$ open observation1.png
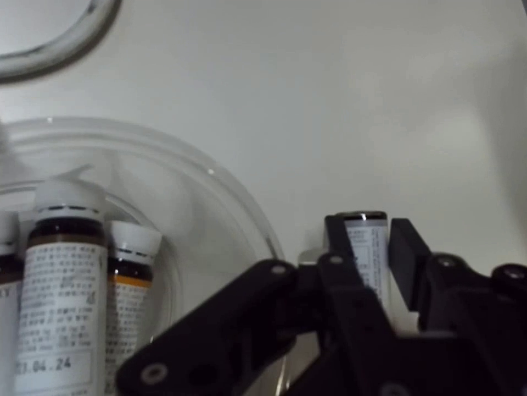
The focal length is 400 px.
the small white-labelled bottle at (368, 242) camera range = 7 inches
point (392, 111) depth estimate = 10 inches
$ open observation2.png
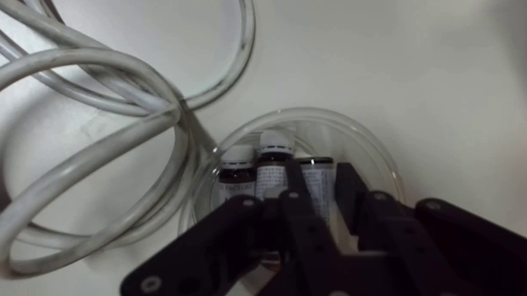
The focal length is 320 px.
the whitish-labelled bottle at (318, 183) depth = 7 inches
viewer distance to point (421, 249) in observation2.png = 4 inches
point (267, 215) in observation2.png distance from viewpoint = 5 inches
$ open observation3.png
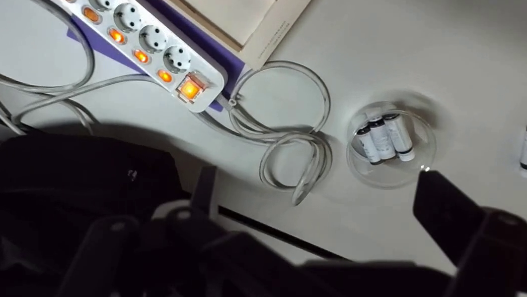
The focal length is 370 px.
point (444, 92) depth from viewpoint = 22 inches
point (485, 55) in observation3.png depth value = 21 inches
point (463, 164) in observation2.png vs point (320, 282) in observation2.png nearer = point (320, 282) in observation2.png
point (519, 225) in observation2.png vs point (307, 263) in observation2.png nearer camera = point (307, 263) in observation2.png
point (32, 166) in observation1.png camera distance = 7 inches
